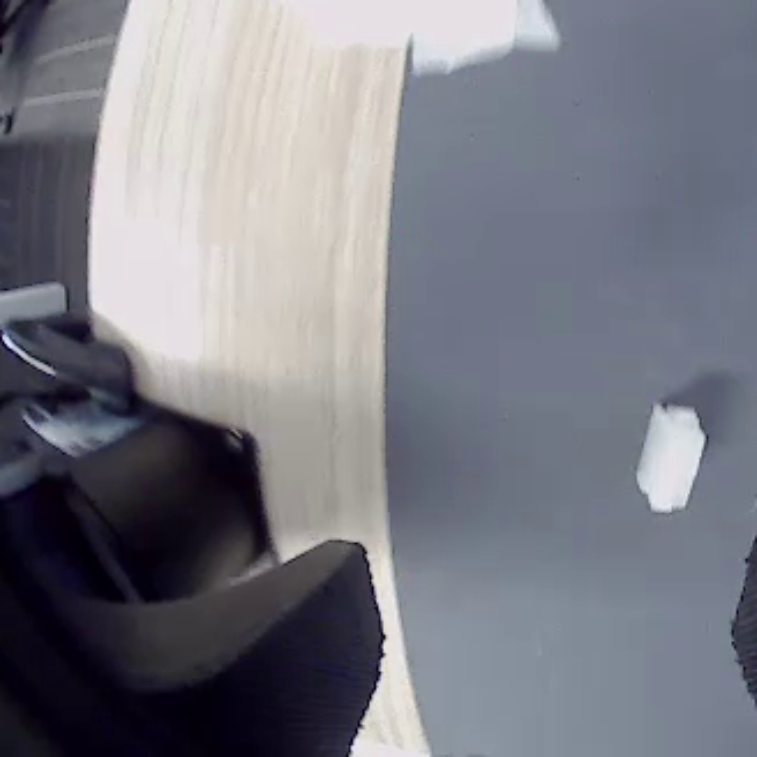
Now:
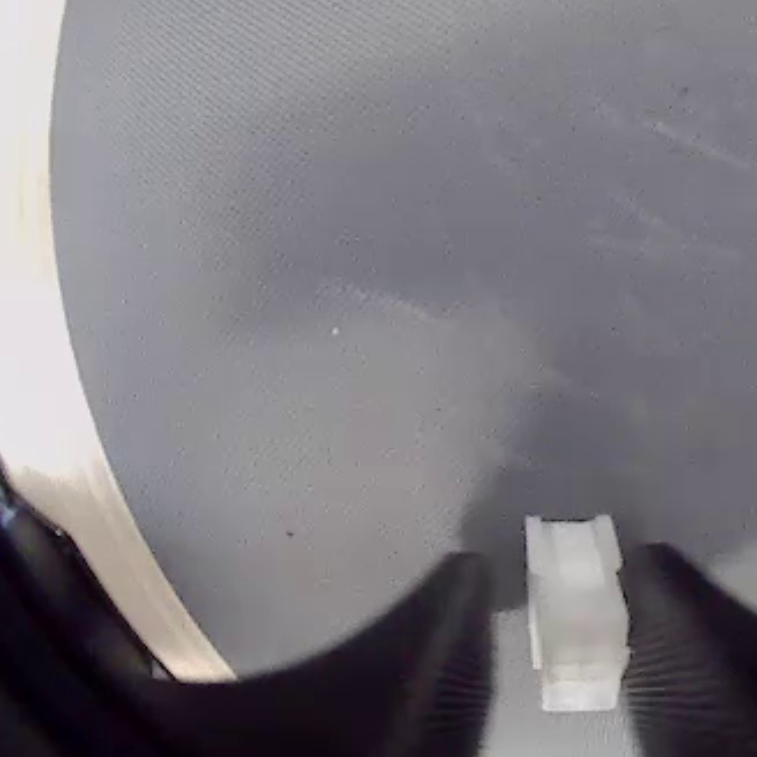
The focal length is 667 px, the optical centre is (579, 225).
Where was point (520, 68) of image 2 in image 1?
[691, 211]
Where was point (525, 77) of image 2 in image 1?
[692, 216]
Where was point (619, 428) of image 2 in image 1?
[705, 370]
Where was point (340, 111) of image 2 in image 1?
[612, 216]
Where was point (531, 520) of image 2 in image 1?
[658, 412]
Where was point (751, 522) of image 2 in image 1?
[756, 433]
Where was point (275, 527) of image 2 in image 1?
[518, 413]
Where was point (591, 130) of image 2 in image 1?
[715, 242]
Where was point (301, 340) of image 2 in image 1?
[572, 313]
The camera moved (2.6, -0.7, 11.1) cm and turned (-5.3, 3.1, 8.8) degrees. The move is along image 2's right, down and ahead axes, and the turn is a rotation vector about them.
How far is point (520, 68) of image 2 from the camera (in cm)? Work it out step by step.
In image 1: (691, 211)
Lens distortion: small
Without the rotation = (691, 211) rotated by (5.3, -3.1, -8.8) degrees = (647, 135)
Shift in x = 647 − 520 = 127 px
Pixels from centre = 647 − 579 = 68 px
Depth = (focal length × move right − pixels from centre × move ahead) / shift = (667 × 2.6 − 68 × 11.1) / 127 = (1734.2 − 754.8) / 127 = 979.4 / 127 = 7.7 cm
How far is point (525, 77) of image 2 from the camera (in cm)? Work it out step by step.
In image 1: (692, 216)
Lens distortion: small
Without the rotation = (692, 216) rotated by (5.3, -3.1, -8.8) degrees = (648, 140)
Shift in x = 648 − 525 = 123 px
Pixels from centre = 648 − 579 = 69 px
Depth = (focal length × move right − pixels from centre × move ahead) / shift = (667 × 2.6 − 69 × 11.1) / 123 = (1734.2 − 765.9) / 123 = 968.3 / 123 = 7.9 cm
